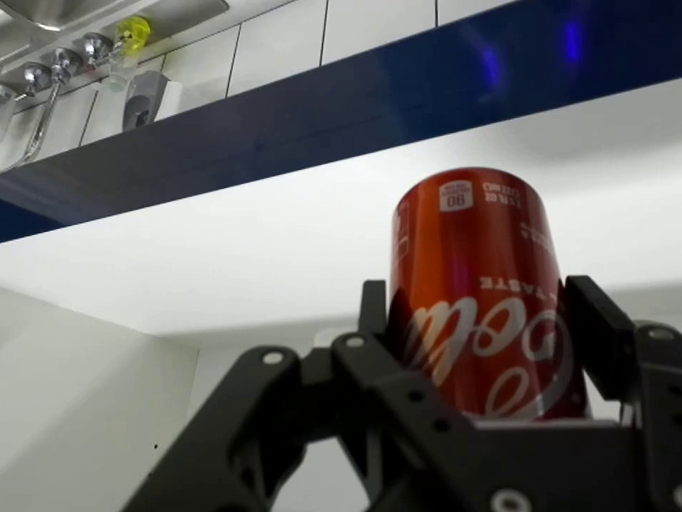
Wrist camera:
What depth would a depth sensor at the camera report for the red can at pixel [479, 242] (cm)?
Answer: 14.8 centimeters
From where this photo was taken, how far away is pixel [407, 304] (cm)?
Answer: 15.0 centimeters
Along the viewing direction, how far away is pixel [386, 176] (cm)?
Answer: 28.4 centimeters
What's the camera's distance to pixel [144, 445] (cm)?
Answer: 61.7 centimeters
